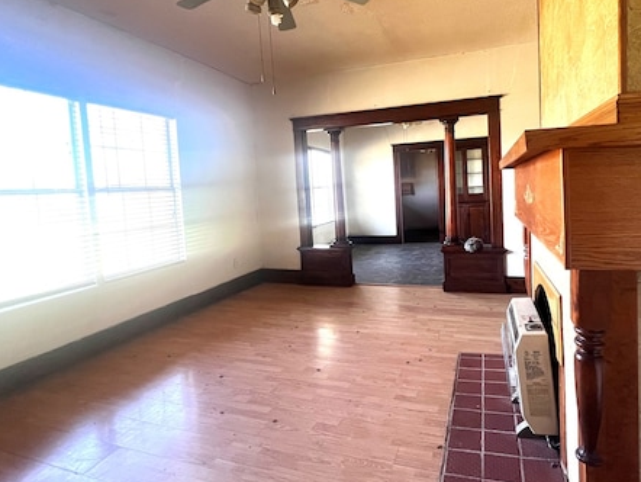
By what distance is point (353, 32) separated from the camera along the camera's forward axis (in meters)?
3.11

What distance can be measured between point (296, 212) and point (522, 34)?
333 centimetres

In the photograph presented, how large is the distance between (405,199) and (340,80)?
406cm

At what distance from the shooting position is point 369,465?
162 centimetres

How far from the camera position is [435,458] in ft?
5.26

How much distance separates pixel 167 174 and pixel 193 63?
4.30 feet

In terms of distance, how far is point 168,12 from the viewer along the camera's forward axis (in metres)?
2.80

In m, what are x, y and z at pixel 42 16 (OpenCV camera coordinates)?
(-2.01, -1.68, 2.69)

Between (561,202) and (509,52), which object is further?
(509,52)

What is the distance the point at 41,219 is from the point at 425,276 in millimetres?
4033

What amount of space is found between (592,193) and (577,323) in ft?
1.14

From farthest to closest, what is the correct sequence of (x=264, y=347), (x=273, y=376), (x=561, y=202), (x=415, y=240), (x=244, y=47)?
(x=415, y=240)
(x=244, y=47)
(x=264, y=347)
(x=273, y=376)
(x=561, y=202)

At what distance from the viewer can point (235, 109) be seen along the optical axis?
455cm

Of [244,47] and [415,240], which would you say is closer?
[244,47]

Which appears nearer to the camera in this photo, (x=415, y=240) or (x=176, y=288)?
(x=176, y=288)

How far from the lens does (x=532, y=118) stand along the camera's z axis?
3412 millimetres

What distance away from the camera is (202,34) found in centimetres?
319

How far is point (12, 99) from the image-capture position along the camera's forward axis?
2621 mm

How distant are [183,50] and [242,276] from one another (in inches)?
106

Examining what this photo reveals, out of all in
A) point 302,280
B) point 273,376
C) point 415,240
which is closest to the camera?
point 273,376

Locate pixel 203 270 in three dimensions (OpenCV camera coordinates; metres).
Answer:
(-1.27, 0.30, 4.17)

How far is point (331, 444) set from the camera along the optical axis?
1.78 metres

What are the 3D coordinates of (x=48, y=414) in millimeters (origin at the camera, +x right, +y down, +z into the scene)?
(-1545, 984, 2335)
